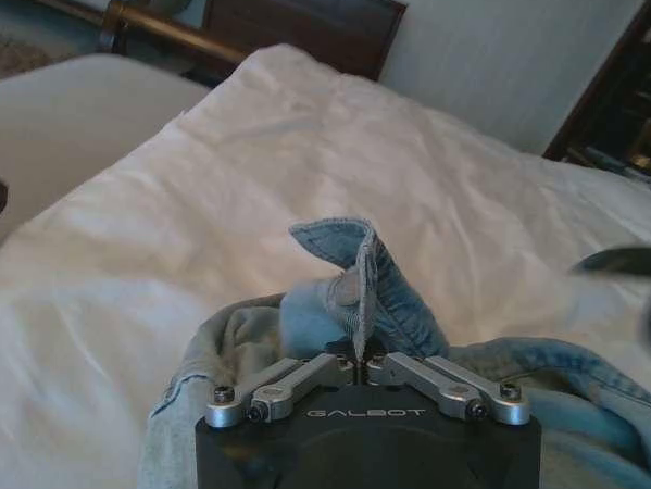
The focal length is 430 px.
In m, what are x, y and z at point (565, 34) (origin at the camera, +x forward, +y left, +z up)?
(3.062, -1.732, 1.517)

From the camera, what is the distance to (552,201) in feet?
3.458

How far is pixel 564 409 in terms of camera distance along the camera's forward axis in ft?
1.149

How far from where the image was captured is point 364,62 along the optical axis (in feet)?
8.995

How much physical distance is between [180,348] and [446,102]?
343.7 centimetres

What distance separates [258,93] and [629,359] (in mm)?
745

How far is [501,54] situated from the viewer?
10.333 feet

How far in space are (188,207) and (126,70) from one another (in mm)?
1011

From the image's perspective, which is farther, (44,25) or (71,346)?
(44,25)

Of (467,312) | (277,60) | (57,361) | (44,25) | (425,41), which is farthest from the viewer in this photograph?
(425,41)

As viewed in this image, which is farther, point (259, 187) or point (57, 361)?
point (259, 187)

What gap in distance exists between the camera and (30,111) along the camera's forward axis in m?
0.862

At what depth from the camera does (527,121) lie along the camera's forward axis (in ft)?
11.124

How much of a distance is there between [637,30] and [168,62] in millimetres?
3176

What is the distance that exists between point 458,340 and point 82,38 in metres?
3.143

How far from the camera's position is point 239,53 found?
1.356m

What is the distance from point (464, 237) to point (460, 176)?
0.323 m

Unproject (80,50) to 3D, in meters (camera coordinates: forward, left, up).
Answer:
(2.523, 1.433, 1.138)

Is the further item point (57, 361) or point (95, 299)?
point (95, 299)

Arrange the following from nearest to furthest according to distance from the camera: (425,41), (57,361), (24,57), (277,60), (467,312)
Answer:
(57,361), (467,312), (277,60), (24,57), (425,41)

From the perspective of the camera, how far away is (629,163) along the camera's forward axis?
2173 millimetres

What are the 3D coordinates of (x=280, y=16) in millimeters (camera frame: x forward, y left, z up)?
(2621, 270, 1390)

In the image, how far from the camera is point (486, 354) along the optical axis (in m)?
0.389
